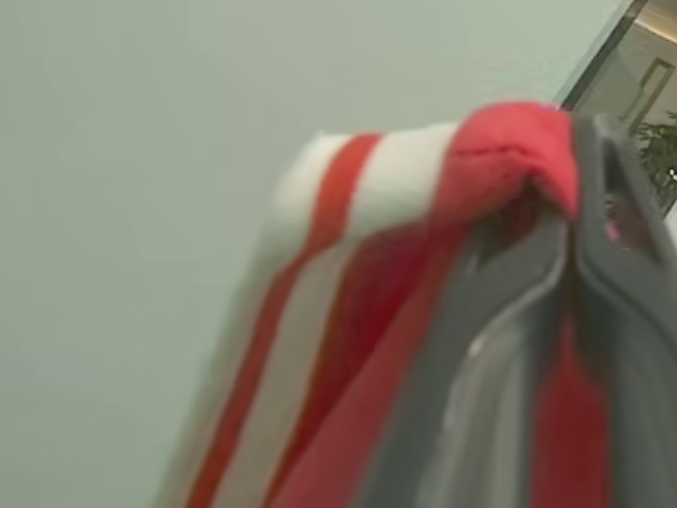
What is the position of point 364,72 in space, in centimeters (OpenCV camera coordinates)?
(2.4, -17.8, 82.4)

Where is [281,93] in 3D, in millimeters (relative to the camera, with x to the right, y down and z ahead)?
(-52, -148, 784)

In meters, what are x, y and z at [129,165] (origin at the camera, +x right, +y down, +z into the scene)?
(-0.168, -0.076, 0.740)

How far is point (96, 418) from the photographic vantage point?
88.4cm

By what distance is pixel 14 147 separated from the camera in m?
0.675

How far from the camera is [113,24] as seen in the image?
2.158 feet

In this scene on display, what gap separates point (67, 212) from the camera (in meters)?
0.736

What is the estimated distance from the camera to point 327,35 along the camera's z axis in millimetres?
775

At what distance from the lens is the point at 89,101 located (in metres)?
0.686

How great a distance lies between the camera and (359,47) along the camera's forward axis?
804mm

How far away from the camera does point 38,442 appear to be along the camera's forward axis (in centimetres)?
85.9

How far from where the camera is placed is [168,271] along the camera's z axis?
83.3 cm
